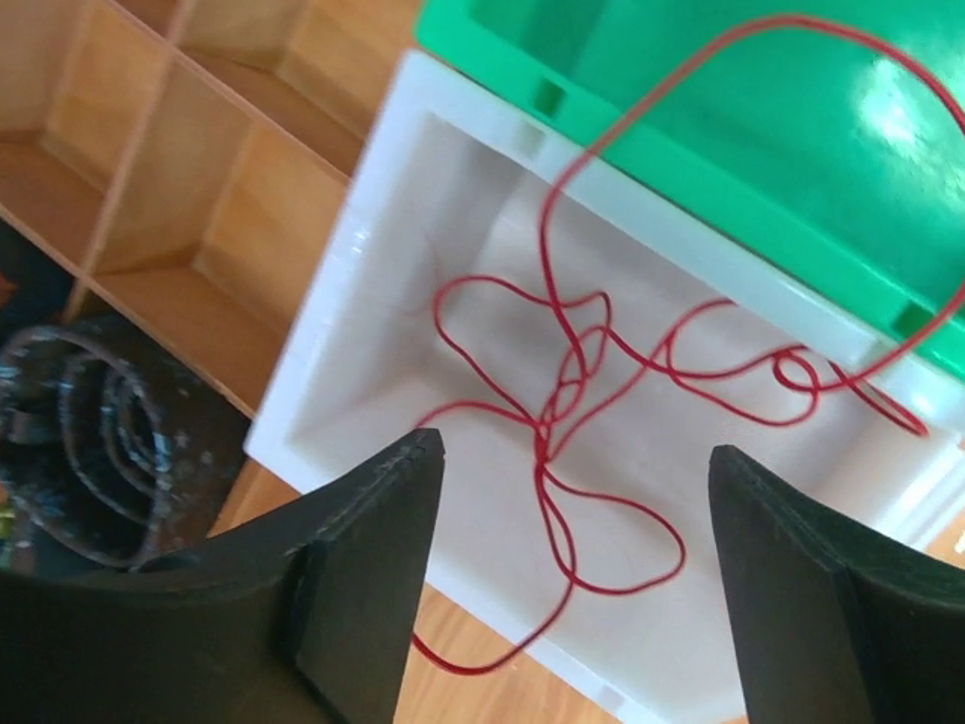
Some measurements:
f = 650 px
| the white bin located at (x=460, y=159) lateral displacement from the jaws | left: 31 millimeters |
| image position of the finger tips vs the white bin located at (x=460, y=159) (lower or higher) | lower |
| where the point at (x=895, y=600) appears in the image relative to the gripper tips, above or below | below |
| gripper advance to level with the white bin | 71 millimeters |
